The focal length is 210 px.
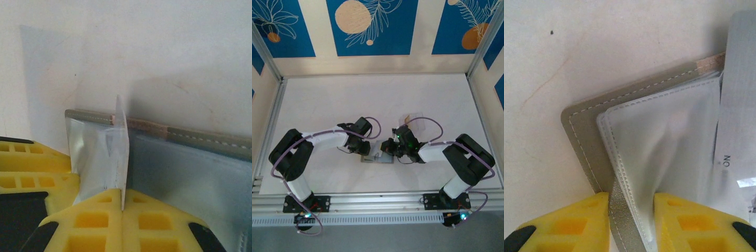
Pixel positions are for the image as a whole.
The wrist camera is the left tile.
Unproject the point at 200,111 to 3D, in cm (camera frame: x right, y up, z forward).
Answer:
(3.0, 0.6, 8.5)

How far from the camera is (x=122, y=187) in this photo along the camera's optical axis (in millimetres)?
90

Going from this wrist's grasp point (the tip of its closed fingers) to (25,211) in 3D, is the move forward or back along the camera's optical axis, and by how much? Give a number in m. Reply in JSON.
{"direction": "forward", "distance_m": 0.021}

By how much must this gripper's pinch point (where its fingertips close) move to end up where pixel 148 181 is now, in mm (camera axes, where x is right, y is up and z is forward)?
(13, 5, 12)

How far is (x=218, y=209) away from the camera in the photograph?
0.263ft

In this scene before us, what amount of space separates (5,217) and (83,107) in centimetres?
8.4

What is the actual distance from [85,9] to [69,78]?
0.053 m

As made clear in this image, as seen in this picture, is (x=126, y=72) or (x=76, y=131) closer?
(x=126, y=72)

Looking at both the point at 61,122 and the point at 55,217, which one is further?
the point at 61,122

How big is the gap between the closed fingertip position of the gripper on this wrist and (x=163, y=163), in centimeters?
2.5

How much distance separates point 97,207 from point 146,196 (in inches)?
0.80

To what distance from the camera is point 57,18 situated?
170 millimetres

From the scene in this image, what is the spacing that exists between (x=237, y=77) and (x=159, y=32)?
0.136 ft

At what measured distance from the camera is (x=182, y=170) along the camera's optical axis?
9.1 cm

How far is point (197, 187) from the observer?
8.6cm

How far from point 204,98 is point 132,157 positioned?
51 mm

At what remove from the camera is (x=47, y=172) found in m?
0.139

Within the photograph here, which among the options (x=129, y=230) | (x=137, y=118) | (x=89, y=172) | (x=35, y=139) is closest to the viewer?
(x=129, y=230)

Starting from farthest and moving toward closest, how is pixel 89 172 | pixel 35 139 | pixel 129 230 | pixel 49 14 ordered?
pixel 35 139
pixel 49 14
pixel 89 172
pixel 129 230

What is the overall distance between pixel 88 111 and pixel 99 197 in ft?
0.261

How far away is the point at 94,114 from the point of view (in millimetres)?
142

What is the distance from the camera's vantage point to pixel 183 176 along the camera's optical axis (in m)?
0.090

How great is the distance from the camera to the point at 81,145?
0.152m

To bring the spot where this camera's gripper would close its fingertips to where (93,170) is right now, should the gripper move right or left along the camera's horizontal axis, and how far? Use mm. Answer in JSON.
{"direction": "left", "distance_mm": 21}

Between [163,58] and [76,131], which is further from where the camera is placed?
[76,131]

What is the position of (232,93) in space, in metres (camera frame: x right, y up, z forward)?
(0.038, 0.012, 0.075)

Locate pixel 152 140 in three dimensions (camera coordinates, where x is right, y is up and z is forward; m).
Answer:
(0.013, -0.007, 0.104)
